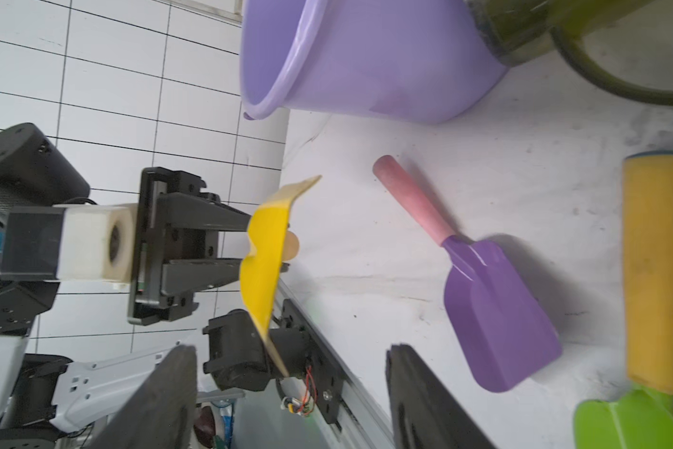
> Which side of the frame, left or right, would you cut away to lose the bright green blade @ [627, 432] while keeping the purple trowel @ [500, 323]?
right
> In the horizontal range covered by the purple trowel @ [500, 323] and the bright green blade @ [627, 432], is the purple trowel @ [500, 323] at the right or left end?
left
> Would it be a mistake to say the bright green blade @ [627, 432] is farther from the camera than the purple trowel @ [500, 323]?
yes
